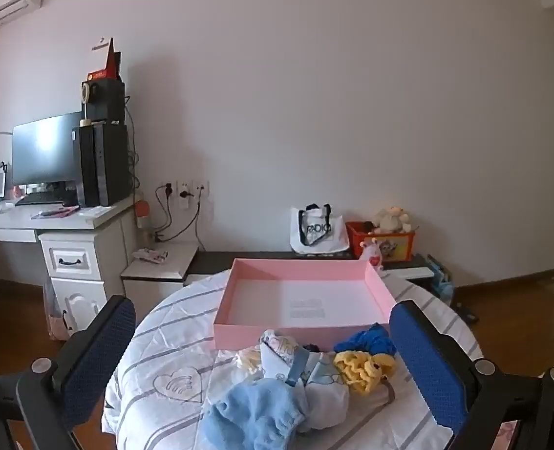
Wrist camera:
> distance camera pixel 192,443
0.227 m
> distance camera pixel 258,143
1.657 m
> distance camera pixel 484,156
1.733 m
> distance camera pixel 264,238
1.805 m
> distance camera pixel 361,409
0.247 m
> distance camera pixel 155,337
0.441 m
